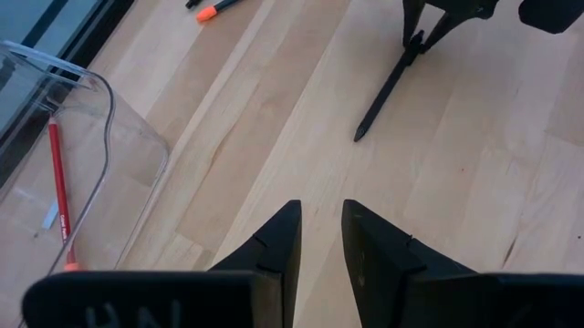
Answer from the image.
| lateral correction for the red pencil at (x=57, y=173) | left |
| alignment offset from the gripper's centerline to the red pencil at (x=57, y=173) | left by 10.0 inches, down by 2.1 inches |
